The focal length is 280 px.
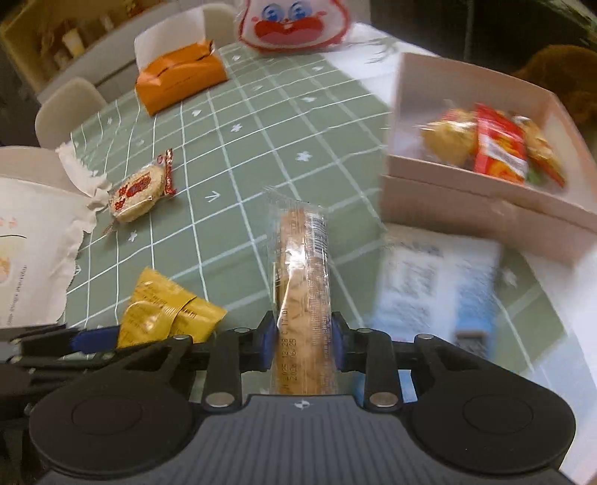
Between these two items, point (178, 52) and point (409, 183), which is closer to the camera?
point (409, 183)

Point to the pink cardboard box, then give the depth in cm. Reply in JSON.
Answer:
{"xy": [481, 209], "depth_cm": 15.8}

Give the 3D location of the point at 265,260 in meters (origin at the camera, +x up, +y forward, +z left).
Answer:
(-0.006, 0.216, 0.029)

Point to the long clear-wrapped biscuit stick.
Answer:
(304, 284)

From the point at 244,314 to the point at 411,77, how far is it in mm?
296

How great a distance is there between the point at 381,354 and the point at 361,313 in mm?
107

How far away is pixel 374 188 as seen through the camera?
0.758 ft

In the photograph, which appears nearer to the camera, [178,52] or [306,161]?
[306,161]

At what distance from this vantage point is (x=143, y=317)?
168 mm

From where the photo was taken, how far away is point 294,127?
29.2 centimetres

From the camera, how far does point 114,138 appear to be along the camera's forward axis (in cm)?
39.2

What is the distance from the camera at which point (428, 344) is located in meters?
0.081

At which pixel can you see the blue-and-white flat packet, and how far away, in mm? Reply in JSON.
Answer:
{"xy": [437, 287], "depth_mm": 163}

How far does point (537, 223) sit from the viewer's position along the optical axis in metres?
0.143

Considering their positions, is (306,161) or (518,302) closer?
(518,302)

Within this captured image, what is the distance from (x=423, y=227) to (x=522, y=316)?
106 mm

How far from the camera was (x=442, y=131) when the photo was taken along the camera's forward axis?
0.207m

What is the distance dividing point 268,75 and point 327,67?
9.3 cm

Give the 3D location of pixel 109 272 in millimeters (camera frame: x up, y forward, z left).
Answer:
(-22, 243, 205)

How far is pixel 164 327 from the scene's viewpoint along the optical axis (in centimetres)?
16.5
